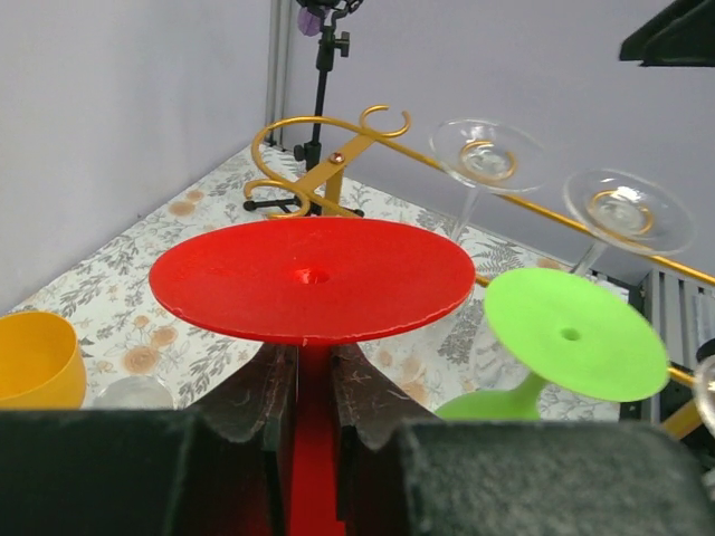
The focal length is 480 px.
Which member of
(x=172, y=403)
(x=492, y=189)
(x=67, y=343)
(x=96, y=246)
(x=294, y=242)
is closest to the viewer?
(x=294, y=242)

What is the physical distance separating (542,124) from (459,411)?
63.0 cm

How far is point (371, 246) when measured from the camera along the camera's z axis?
0.127 meters

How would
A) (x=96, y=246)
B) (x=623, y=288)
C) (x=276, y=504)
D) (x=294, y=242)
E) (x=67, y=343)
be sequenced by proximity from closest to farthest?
(x=276, y=504) < (x=294, y=242) < (x=67, y=343) < (x=96, y=246) < (x=623, y=288)

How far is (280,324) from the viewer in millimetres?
94

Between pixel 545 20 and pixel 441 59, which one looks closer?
pixel 545 20

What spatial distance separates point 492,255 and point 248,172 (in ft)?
1.449

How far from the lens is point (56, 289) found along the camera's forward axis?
586 mm

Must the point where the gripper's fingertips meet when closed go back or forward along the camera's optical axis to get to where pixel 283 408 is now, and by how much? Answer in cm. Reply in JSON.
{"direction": "back", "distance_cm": 6.6}

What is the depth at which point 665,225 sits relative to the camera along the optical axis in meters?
0.270

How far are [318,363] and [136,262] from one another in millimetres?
611

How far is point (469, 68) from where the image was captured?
76.4 cm

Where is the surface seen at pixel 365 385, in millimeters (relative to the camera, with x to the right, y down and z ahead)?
(1, 23, 94)

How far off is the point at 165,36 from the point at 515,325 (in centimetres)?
61.7

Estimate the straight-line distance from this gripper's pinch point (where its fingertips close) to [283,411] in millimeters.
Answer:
67

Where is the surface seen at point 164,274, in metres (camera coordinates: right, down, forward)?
(-0.044, 0.001, 0.107)

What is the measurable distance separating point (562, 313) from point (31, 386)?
0.419 metres

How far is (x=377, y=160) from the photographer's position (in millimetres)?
911

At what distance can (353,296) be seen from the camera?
0.344 ft

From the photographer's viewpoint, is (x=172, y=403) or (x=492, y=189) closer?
(x=492, y=189)

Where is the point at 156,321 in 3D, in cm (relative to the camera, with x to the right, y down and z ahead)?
(-25.1, 6.6, 58.0)

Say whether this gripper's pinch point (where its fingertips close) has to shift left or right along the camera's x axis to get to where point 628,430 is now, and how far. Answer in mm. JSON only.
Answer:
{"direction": "right", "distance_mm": 33}

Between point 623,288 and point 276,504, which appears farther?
point 623,288

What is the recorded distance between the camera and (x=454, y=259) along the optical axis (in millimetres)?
116

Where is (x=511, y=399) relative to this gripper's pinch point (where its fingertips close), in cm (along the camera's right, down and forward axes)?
(8.9, 4.4, 9.4)

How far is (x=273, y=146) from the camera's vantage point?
97.3cm

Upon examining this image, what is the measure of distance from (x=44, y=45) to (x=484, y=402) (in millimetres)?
534
